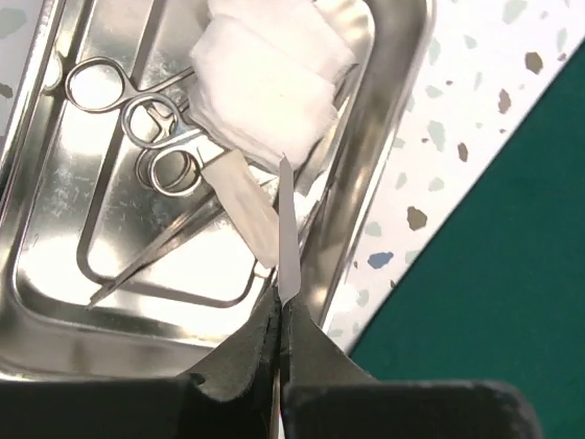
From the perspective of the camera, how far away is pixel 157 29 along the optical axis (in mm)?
203

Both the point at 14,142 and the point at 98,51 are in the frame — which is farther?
the point at 98,51

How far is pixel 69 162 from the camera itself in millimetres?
199

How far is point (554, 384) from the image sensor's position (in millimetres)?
361

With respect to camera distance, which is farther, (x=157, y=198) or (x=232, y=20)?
(x=157, y=198)

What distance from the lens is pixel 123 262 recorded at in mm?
215

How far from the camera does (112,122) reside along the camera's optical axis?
0.203 metres

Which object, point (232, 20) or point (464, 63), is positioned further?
point (464, 63)

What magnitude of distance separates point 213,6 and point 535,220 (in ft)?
0.919

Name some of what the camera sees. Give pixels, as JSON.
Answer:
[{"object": "thin metal strip", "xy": [283, 233]}]

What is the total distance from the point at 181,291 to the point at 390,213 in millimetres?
140

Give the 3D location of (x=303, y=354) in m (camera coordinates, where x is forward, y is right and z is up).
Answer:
(0.085, 0.002, -0.029)

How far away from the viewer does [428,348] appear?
11.75 inches

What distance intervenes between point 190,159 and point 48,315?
0.106 m

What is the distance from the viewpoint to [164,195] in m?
0.216

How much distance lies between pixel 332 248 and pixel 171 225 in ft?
0.289

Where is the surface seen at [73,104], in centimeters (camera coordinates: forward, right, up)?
(19.3, -10.2, 5.4)

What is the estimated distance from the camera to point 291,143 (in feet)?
0.702
